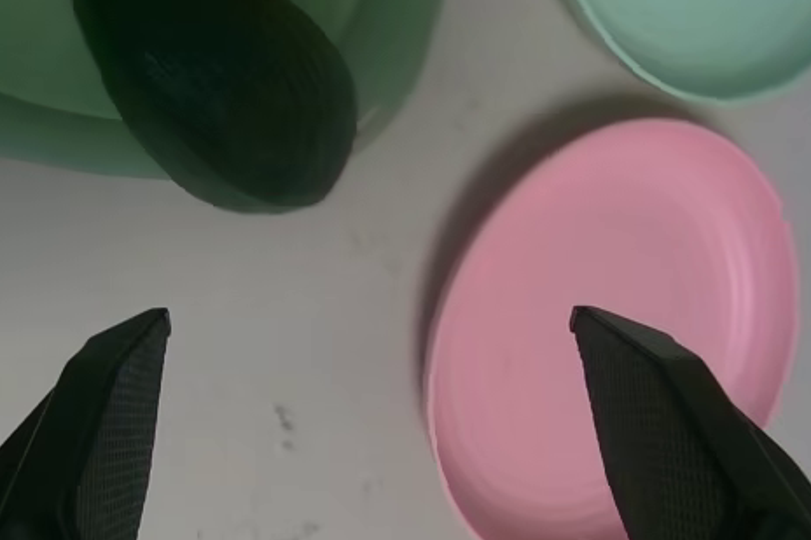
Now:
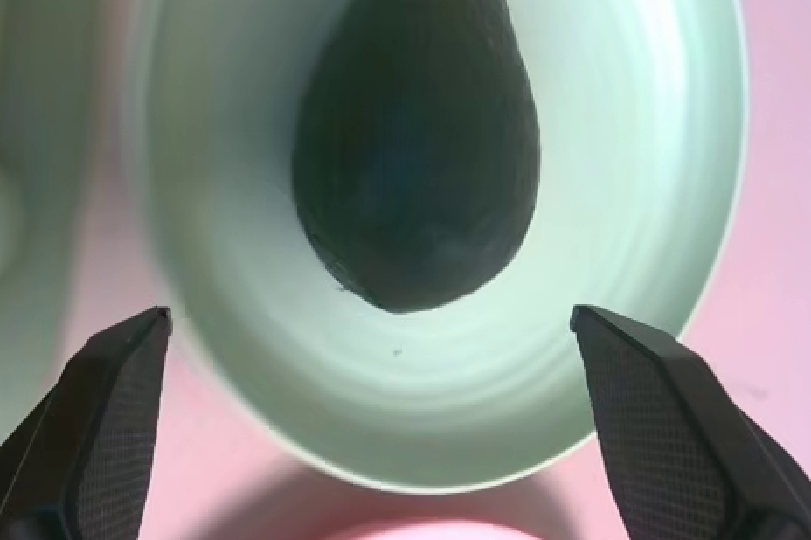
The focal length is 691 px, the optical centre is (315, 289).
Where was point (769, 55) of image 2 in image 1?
out of view
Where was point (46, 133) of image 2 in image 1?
out of view
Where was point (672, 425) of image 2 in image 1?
on the gripper
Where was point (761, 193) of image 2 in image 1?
out of view
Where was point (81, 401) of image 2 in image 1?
on the gripper
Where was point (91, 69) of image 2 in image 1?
out of view
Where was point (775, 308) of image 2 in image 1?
out of view
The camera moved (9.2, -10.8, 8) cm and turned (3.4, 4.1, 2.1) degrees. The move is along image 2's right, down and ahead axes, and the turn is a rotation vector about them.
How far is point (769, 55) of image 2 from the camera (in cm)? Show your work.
In image 1: out of view, so can't triangulate
Depth by eye ≈ 24.7 cm
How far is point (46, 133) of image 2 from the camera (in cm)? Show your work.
In image 1: out of view, so can't triangulate
Depth by eye ≈ 15.5 cm
